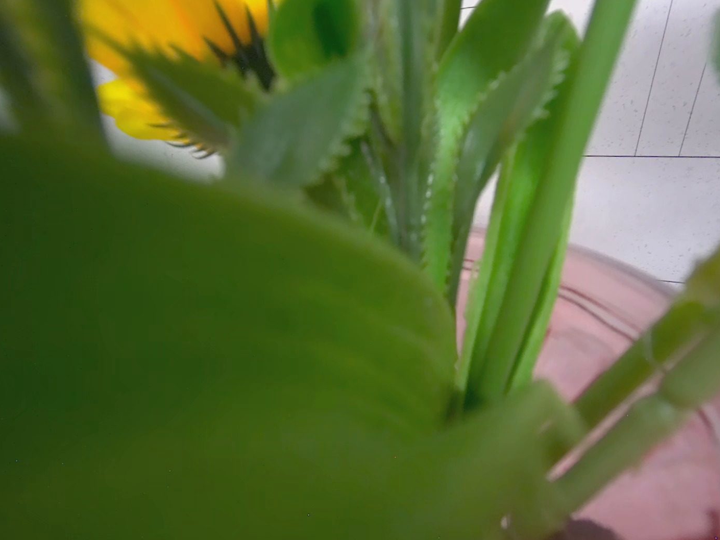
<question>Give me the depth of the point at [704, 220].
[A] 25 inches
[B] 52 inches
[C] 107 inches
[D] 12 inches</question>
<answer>D</answer>
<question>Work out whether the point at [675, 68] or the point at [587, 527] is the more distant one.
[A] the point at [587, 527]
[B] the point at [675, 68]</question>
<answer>B</answer>
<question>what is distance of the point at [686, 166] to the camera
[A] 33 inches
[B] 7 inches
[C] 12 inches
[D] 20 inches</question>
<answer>C</answer>
